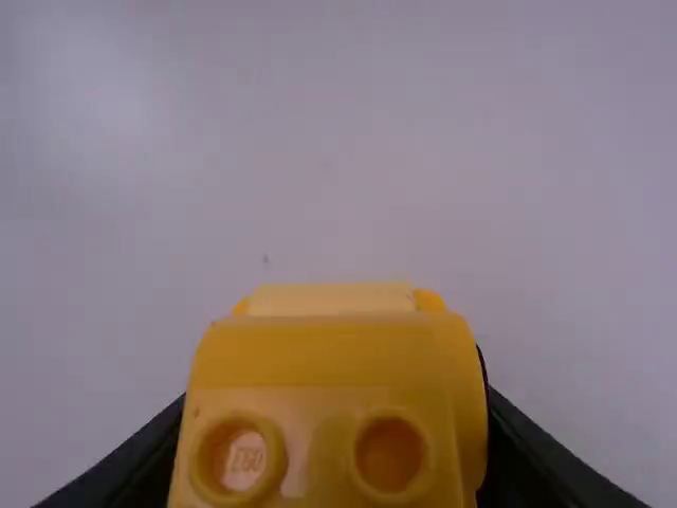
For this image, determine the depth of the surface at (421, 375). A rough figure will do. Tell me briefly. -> Its depth is about 3 inches.
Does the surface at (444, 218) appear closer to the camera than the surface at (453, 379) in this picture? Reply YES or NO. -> NO
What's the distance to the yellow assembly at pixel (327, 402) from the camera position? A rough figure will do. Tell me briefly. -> Roughly 3 inches.
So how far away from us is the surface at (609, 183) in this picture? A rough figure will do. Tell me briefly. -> Looks like 5 inches.
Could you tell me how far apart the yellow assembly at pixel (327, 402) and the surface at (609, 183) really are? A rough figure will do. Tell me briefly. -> The distance is about 4 inches.
